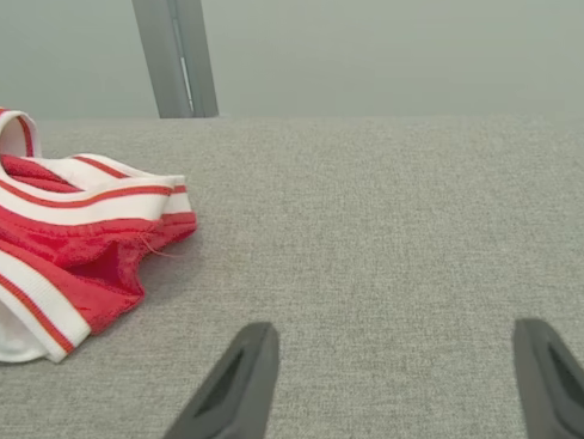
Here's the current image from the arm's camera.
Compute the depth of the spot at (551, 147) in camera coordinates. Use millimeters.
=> I'd estimate 369 millimeters.
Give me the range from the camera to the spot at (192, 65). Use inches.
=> The spot at (192, 65) sits about 29.1 inches away.
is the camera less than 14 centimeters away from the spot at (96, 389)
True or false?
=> false
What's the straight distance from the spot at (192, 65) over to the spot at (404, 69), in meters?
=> Best guess: 0.250 meters.
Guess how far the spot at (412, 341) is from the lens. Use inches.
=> Roughly 8.6 inches.
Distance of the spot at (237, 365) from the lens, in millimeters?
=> That's 95 millimeters.
